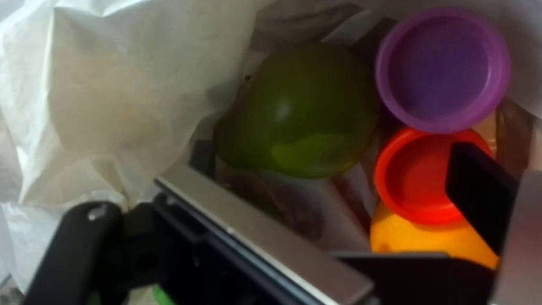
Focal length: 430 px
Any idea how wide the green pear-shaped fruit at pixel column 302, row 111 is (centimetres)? 6.5
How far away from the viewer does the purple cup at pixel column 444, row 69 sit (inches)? 6.8
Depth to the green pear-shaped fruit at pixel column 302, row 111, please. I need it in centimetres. 18.0
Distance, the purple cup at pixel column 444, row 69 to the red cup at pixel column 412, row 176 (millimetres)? 53
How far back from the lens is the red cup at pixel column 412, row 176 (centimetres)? 19.8
